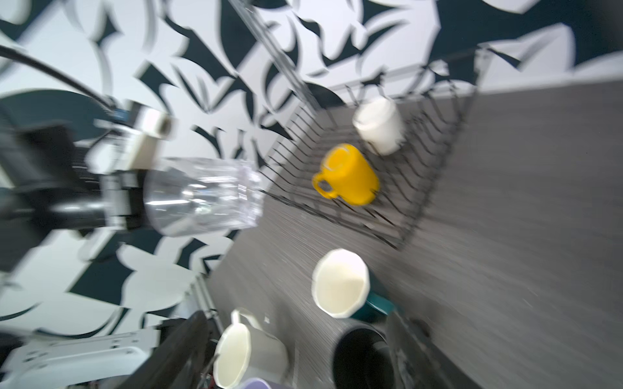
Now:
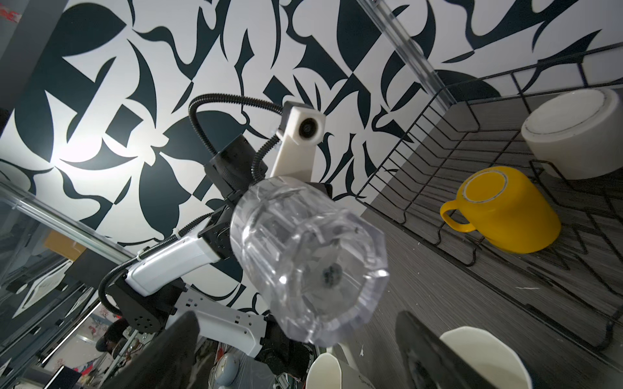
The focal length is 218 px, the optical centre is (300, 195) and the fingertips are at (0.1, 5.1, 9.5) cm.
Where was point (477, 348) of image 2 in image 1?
[341, 270]
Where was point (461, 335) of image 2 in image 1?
[331, 260]
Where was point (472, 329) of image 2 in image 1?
[339, 251]
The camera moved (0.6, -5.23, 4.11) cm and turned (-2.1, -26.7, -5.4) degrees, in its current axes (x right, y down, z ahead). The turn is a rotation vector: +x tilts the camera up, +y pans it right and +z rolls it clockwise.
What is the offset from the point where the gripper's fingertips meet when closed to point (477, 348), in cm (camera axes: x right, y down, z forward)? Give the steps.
Same point in image 1: (341, 270)
Lens distortion: small
With the camera's turn undone = (341, 270) rotated by (2.1, 26.7, 5.4) degrees = (455, 286)
Parallax in y = 286 - 348 = -62 px
Pixels from centre = 286 - 195 = 91 px
Depth = (focal length · move down - pixels from centre · move ahead) / parallax = (218 · (-5.23) - 91 · 4.11) / (-62) = (-1140.14 - 374.01) / (-62) = -1514.15 / (-62) = 24.4 cm
Right of the camera ≈ 19.9 cm
Down from the camera ≈ 16.0 cm
From the fingertips = (right, down, depth) - fingertips = (19.9, 16.0, 24.4) - (0.1, 5.1, 9.5) = (19.8, 10.9, 14.9) cm
Would closing now pinch that exact spot? no
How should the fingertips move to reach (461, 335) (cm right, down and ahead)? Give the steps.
Same point in image 1: (331, 260)
Lens distortion: small
With the camera's turn undone = (331, 260) rotated by (2.1, 26.7, 5.4) degrees = (442, 272)
Parallax in y = 272 - 335 = -63 px
Pixels from centre = 272 - 195 = 77 px
Depth = (focal length · move down - pixels from centre · move ahead) / parallax = (218 · (-5.23) - 77 · 4.11) / (-63) = (-1140.14 - 316.47) / (-63) = -1456.61 / (-63) = 23.1 cm
Right of the camera ≈ 17.2 cm
Down from the camera ≈ 13.8 cm
From the fingertips = (right, down, depth) - fingertips = (17.2, 13.8, 23.1) - (0.1, 5.1, 9.5) = (17.1, 8.7, 13.6) cm
Would closing now pinch that exact spot? no
